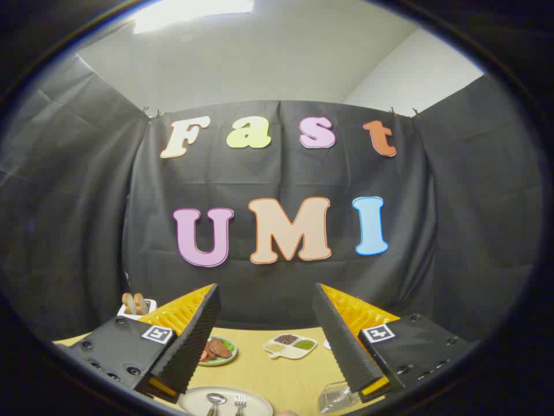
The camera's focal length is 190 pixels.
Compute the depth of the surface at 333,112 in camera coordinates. Approximately 95.3 cm.
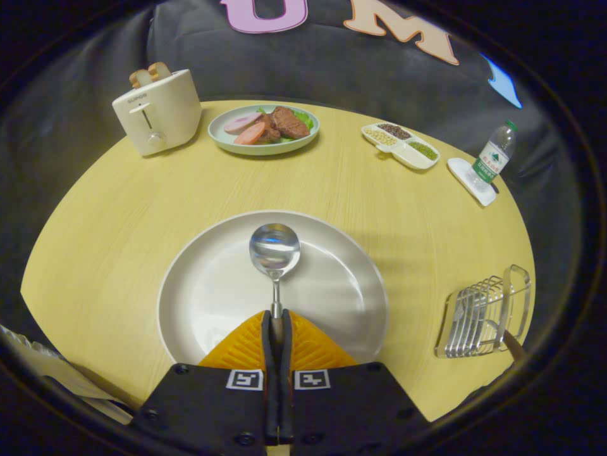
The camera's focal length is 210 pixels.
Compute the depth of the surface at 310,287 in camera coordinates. Approximately 20.2 cm.
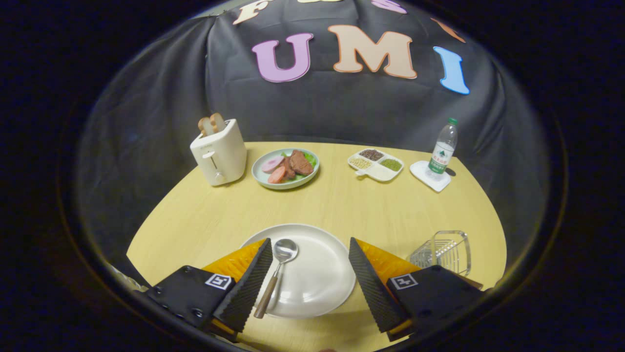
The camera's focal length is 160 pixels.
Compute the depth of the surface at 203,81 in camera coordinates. Approximately 54.3 cm.
